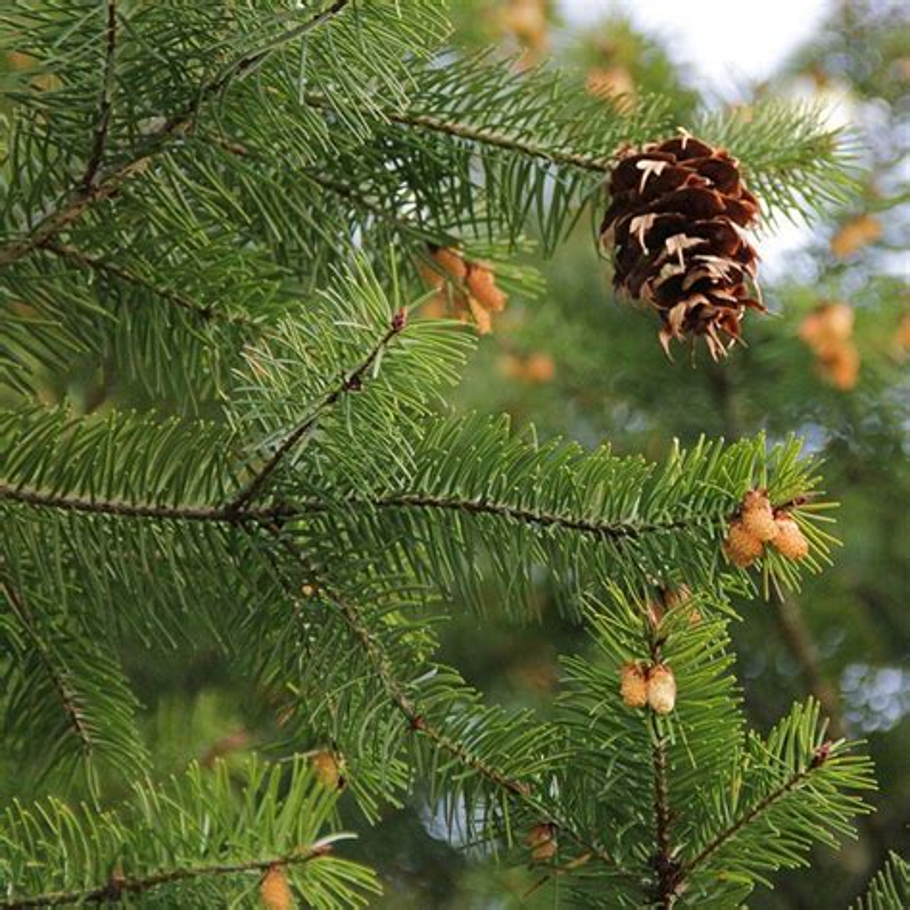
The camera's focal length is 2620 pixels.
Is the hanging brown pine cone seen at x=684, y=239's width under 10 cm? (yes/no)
yes
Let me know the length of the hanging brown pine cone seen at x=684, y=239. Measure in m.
0.063
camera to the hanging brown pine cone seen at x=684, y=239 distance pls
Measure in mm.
734
